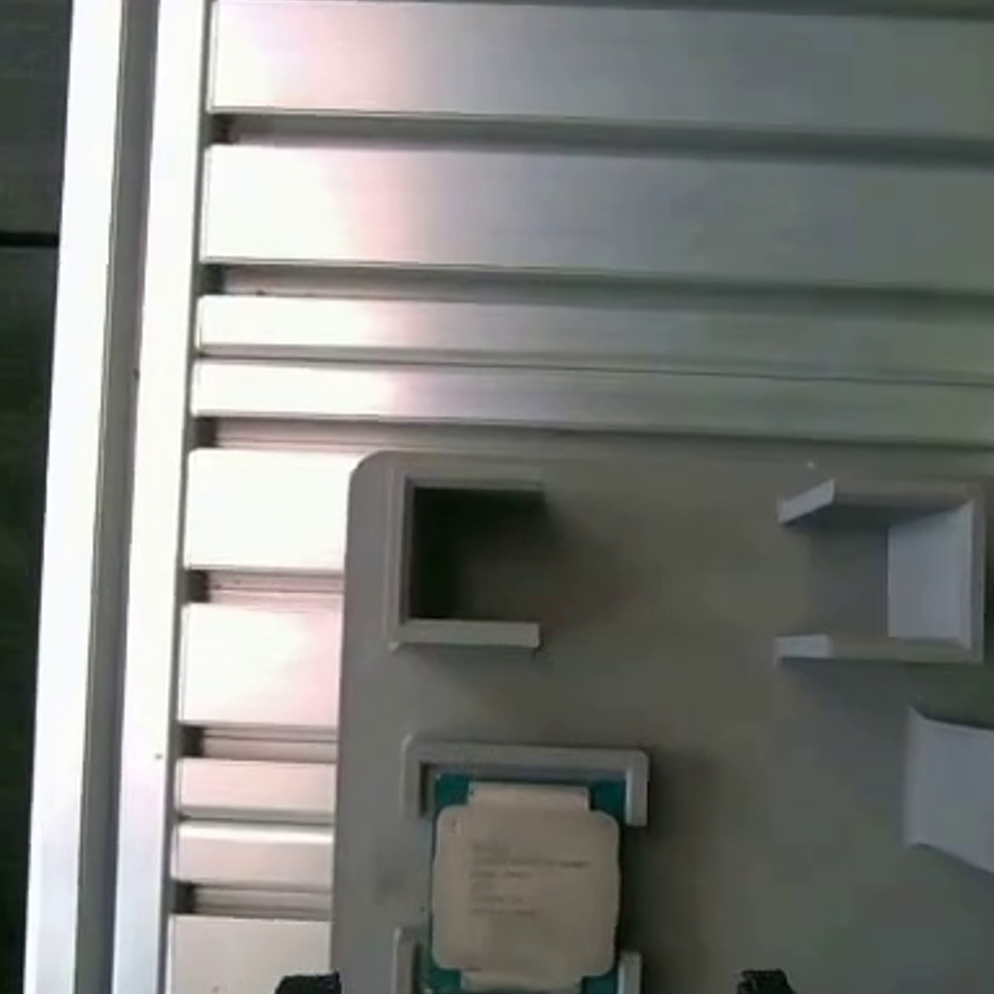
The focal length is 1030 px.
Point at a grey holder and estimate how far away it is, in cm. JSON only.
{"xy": [899, 550], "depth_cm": 24.8}
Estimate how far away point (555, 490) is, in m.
0.257
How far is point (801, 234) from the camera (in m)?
0.265
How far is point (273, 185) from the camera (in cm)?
26.7
